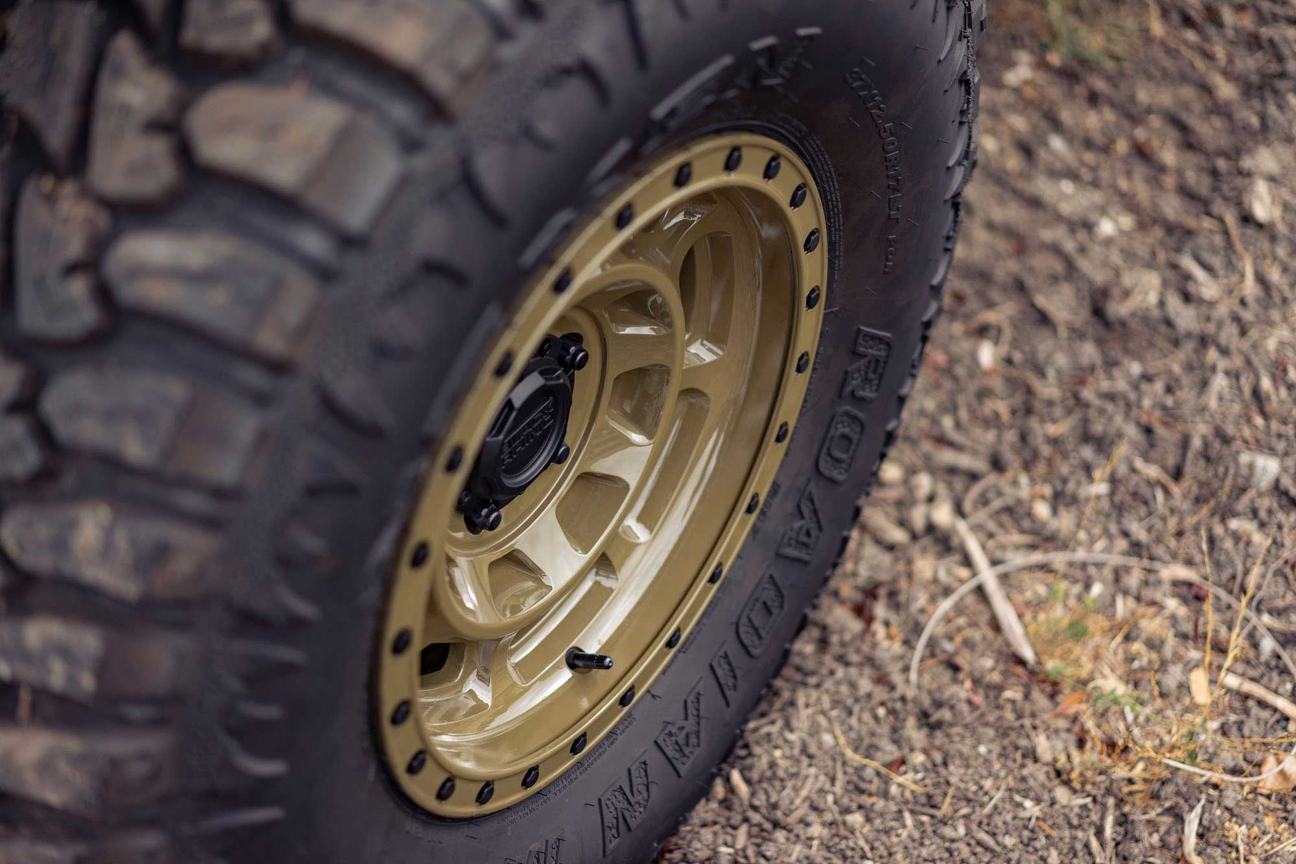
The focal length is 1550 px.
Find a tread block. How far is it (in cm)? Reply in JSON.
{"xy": [151, 423], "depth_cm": 70.2}
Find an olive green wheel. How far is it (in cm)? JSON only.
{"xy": [602, 470], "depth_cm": 103.2}
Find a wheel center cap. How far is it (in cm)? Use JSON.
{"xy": [523, 432], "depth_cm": 93.7}
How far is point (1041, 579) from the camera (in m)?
1.350
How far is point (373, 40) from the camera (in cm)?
71.1
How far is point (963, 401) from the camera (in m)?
1.509
